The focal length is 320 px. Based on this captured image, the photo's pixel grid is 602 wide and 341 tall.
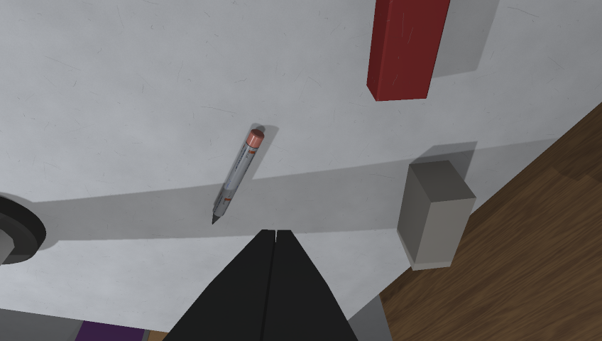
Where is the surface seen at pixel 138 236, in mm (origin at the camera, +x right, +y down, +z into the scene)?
(-185, 76, 365)

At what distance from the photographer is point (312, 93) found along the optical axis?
0.897 feet

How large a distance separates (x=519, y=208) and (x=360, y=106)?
0.460 metres

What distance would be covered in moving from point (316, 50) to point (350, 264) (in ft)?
0.958

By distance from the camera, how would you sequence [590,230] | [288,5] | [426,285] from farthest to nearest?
[426,285], [590,230], [288,5]

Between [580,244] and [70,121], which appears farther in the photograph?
[580,244]

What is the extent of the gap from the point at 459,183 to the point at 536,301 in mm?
352

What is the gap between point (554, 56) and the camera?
27.1 cm

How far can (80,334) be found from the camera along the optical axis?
146.9cm

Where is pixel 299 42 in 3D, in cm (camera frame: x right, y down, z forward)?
(-0.1, -9.9, 24.6)

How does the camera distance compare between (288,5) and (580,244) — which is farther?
(580,244)

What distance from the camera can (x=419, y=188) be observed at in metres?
0.310

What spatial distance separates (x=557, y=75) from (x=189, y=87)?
0.319m

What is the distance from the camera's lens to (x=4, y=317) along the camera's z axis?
1493 mm

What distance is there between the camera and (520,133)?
0.319 m

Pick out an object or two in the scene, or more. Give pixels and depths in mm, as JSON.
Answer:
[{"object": "marker", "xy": [238, 172], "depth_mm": 304}, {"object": "block", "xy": [405, 47], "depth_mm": 222}]

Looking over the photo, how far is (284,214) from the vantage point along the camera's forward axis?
362mm

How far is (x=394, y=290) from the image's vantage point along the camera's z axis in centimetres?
77.7
